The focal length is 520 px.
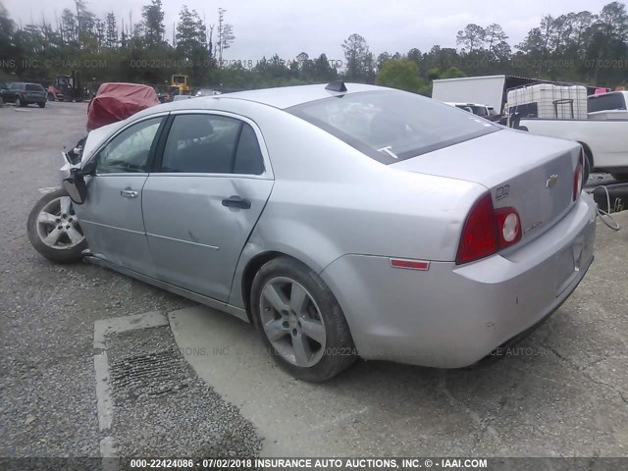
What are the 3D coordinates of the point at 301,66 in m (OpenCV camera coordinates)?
(-0.81, -11.13, 34.06)

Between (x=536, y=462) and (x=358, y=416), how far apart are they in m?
0.80

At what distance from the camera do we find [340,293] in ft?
7.89

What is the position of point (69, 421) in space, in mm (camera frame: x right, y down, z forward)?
(-1204, 914, 2547)

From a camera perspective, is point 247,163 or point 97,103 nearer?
point 247,163

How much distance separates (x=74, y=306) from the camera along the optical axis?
382cm

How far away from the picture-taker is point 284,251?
259 cm

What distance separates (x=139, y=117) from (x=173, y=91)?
123ft

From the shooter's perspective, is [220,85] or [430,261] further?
[220,85]

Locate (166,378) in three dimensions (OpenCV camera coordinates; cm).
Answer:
(-83, 80, 290)

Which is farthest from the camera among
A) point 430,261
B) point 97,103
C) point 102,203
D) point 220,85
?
point 220,85

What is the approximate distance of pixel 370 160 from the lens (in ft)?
8.04

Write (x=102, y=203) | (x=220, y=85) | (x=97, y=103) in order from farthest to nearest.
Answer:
(x=220, y=85) → (x=97, y=103) → (x=102, y=203)

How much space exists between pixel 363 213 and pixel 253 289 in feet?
2.87

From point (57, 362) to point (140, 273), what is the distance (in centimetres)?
87

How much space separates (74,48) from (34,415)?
251 ft

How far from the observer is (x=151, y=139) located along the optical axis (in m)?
3.58

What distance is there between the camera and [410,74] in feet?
155

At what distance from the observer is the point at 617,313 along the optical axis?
3371mm

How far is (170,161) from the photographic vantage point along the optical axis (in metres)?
3.39

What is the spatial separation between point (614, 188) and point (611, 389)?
434 centimetres

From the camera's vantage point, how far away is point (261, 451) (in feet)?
7.60

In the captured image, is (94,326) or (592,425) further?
(94,326)
